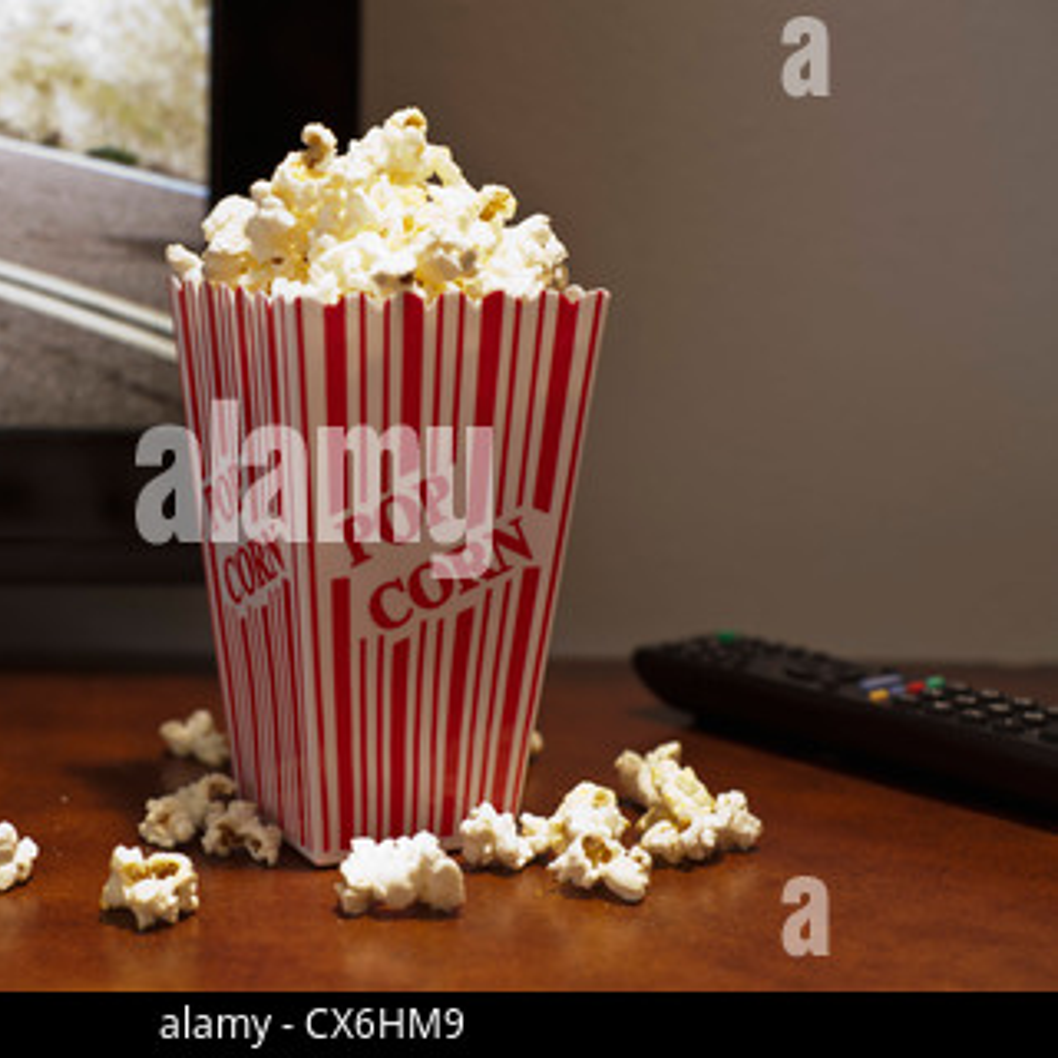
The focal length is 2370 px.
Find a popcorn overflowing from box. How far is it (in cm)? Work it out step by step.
Location: (385, 553)
Edges: (385, 838), (391, 117)
Apparent span = √((391 − 385)² + (838 − 117)²) = 721 px
Physical span ≈ 23.5 cm
Distance = focal length × physical span ÷ apparent span = 2370 × 23.5 ÷ 721 = 77.2 cm
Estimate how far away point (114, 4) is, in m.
0.971
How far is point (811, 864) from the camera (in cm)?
79.1
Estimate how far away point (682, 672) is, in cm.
95.8
